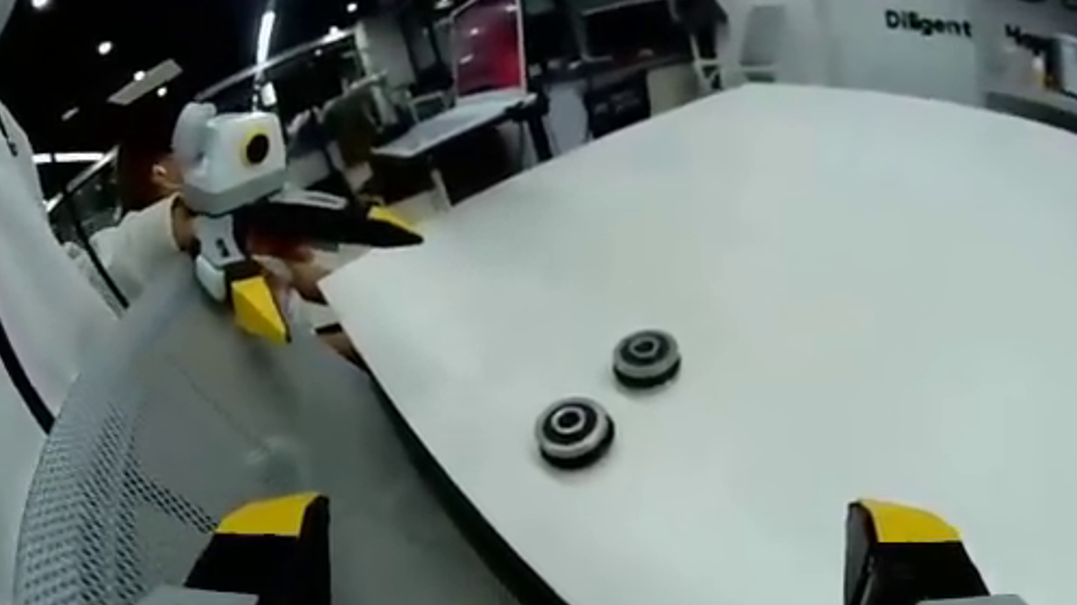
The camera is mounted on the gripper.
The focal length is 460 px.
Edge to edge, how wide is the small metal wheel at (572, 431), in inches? 1.7 inches
